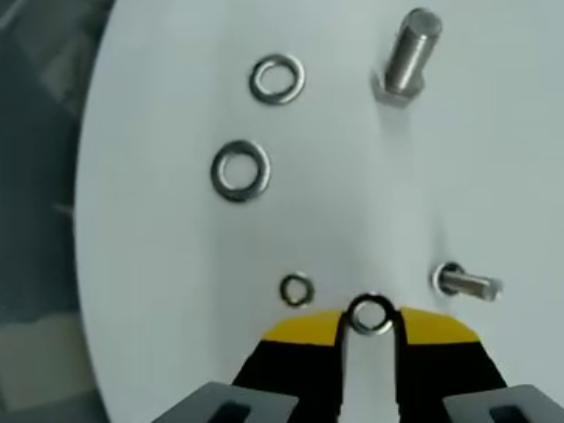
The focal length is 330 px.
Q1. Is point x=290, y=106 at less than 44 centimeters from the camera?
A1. Yes

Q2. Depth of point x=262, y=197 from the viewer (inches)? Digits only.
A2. 7.3

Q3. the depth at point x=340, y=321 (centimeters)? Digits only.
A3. 9.7

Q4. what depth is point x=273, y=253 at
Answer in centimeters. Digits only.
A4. 18.0

